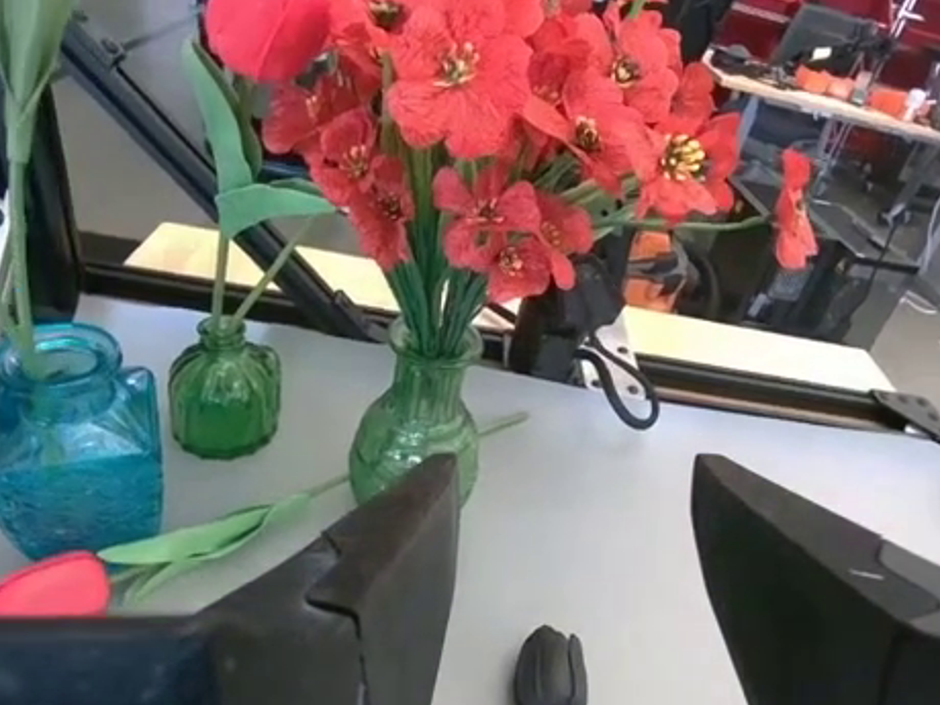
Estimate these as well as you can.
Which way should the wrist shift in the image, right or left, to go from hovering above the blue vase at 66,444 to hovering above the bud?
right
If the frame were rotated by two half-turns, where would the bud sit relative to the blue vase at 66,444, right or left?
right
